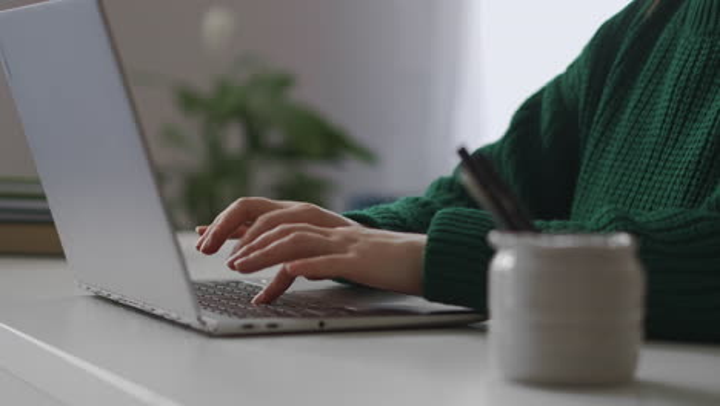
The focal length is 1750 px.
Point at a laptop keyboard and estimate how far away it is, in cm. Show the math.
Pixel: (245, 309)
Opposite edges: (196, 292), (357, 312)
Apparent size = sqrt((357 - 196)**2 + (312 - 292)**2) = 162 px
True size ~ 13.1 cm
Depth = focal length * true size / apparent size = 1750 * 13.1 / 162 = 141.5 cm
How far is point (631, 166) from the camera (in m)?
1.772
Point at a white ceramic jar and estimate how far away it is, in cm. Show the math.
Pixel: (565, 308)
Opposite edges: (490, 269), (639, 345)
Apparent size = sqrt((639 - 490)**2 + (345 - 269)**2) = 167 px
True size ~ 10.3 cm
Depth = focal length * true size / apparent size = 1750 * 10.3 / 167 = 107.9 cm
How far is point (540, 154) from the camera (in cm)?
192.6
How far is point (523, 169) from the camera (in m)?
1.915
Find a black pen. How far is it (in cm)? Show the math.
Pixel: (493, 193)
Opposite edges: (457, 151), (525, 231)
Apparent size = sqrt((525 - 457)**2 + (231 - 151)**2) = 105 px
True size ~ 6.6 cm
Depth = focal length * true size / apparent size = 1750 * 6.6 / 105 = 110.0 cm
